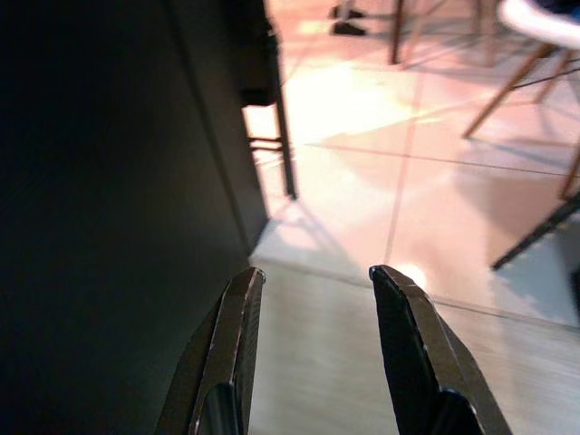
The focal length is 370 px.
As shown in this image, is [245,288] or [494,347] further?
[494,347]

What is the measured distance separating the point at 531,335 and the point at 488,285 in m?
0.14

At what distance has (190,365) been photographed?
0.230ft

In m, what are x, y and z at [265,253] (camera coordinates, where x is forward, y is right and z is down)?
(1.007, -0.073, 0.099)

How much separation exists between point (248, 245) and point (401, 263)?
1.300 feet

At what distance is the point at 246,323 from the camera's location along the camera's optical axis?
0.07m

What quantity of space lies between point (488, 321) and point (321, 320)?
1.263 feet

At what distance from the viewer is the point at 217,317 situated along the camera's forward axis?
0.262ft

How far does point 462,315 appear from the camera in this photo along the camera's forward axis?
2.810 ft

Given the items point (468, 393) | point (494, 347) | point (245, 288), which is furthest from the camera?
point (494, 347)

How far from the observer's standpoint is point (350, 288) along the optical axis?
0.92 metres

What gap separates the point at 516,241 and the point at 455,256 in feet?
0.56

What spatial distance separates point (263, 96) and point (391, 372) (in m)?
0.86

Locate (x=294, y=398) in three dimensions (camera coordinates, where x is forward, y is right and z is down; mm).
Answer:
(802, 5, 395)

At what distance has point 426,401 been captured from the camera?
0.07 meters

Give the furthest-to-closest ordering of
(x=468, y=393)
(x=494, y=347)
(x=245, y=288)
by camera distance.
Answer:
(x=494, y=347) → (x=245, y=288) → (x=468, y=393)

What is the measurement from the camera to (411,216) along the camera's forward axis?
1.05 metres

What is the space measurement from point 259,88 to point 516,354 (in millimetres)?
829

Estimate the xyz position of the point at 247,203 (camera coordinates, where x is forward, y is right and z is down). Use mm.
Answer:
(917, -111, -33)

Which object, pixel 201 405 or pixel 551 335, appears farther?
pixel 551 335

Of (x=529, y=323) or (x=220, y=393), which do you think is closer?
(x=220, y=393)

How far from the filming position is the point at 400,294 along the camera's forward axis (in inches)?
3.29

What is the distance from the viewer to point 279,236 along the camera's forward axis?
1.04 m
